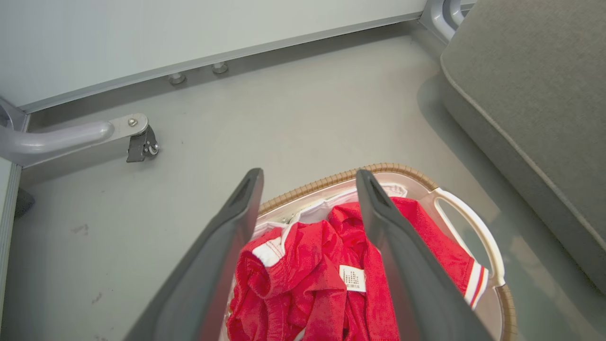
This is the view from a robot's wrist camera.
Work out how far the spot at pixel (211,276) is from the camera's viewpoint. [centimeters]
6.3 centimeters
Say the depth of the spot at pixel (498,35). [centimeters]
32.9 centimeters
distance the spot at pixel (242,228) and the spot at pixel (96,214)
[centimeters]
47.3 centimeters
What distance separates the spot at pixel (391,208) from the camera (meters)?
0.081 meters
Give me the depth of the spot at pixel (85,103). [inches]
20.1 inches
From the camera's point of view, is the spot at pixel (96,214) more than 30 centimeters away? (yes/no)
yes
